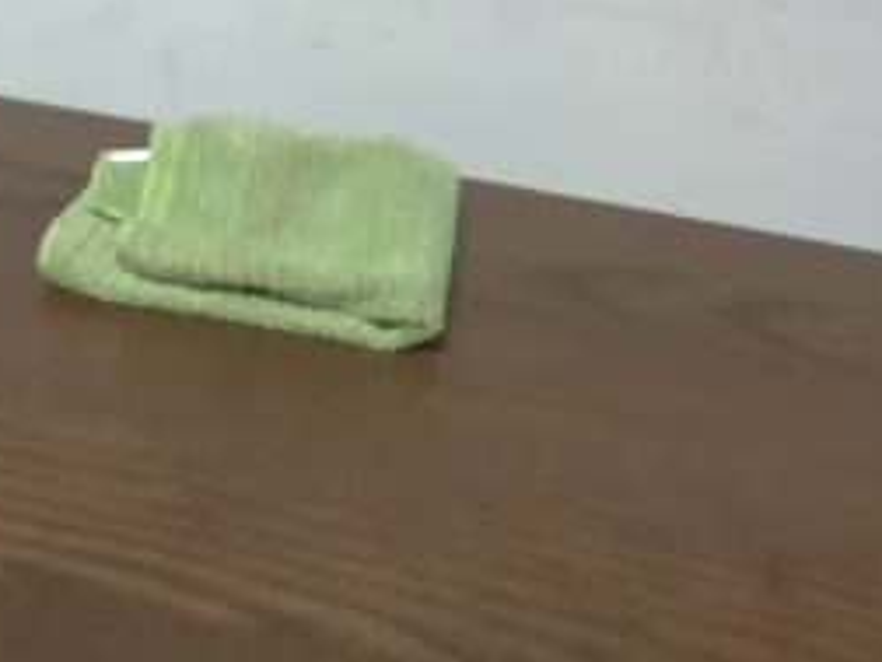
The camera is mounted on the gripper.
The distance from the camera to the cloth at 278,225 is 48.2 cm.
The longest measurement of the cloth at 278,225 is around 15.8 cm.
